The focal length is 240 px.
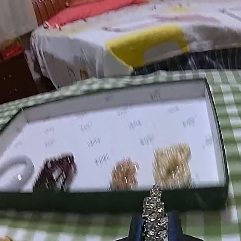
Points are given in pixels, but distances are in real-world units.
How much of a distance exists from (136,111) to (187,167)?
151 mm

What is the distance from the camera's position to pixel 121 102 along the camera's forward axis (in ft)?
1.21

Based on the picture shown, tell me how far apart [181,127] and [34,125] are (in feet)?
0.85

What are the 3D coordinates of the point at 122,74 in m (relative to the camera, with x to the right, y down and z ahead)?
(0.003, -0.108, 0.558)

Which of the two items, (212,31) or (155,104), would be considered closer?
(155,104)

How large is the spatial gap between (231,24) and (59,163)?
692 mm

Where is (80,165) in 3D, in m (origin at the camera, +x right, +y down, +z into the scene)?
(-0.048, 0.052, 0.273)

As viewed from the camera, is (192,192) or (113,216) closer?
(192,192)

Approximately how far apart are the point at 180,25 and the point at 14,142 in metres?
0.49

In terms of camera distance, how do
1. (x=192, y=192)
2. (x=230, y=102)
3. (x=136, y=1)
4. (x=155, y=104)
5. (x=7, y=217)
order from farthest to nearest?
(x=136, y=1) > (x=155, y=104) > (x=230, y=102) > (x=7, y=217) > (x=192, y=192)

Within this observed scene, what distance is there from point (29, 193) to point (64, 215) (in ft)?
0.13

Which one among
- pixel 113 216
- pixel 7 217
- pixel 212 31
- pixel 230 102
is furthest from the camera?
pixel 212 31

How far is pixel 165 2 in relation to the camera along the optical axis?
1.72 m

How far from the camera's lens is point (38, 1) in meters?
2.15

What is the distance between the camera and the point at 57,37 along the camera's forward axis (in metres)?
1.07

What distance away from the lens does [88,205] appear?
0.653 feet

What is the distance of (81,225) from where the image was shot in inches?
7.83

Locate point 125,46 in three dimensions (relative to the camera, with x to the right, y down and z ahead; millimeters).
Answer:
(7, -177, 553)

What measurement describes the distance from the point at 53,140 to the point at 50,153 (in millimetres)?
32

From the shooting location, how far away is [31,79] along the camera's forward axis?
2128 mm

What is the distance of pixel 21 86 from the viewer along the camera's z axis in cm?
209.8

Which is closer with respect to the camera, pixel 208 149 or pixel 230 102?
pixel 208 149

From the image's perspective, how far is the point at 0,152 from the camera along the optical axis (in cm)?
35.1
